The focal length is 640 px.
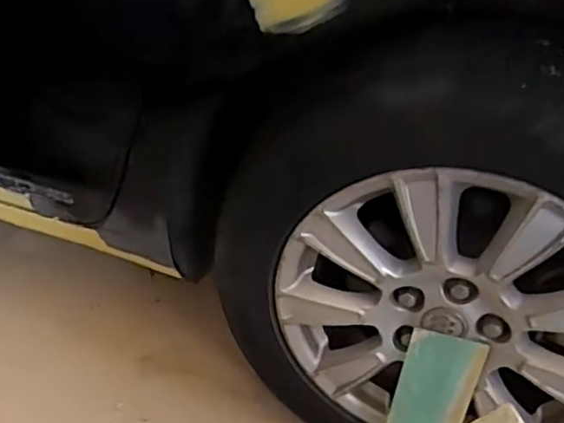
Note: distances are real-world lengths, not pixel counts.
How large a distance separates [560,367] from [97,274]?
93.9 cm

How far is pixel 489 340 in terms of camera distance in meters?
0.83

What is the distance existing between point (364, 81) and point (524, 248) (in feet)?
0.85

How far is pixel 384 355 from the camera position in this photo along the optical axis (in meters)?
0.90

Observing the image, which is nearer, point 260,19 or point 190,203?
point 260,19

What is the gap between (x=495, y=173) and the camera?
2.287 ft

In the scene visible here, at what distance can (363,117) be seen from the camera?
0.74m

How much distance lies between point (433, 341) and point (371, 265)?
5.68 inches

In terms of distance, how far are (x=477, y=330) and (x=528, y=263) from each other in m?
0.13

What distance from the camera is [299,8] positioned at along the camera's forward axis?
634 mm

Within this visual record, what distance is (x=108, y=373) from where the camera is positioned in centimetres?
113.7

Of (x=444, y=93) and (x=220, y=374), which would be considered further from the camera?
(x=220, y=374)

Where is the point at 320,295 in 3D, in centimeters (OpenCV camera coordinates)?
(5.4, 11.9, 88.4)

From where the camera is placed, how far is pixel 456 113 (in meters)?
0.69

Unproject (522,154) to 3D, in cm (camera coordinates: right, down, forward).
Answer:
(24.4, -5.3, 67.6)

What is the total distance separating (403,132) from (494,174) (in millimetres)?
107

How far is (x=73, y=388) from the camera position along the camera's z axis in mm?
1099

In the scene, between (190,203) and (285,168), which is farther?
(190,203)

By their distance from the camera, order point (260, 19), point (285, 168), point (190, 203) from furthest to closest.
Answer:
point (190, 203), point (285, 168), point (260, 19)

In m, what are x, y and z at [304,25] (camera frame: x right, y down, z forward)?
(0.021, -0.170, 0.642)

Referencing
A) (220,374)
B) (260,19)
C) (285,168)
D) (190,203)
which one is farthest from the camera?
(220,374)

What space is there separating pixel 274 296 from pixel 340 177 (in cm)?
22.1

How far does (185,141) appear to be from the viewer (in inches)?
34.14
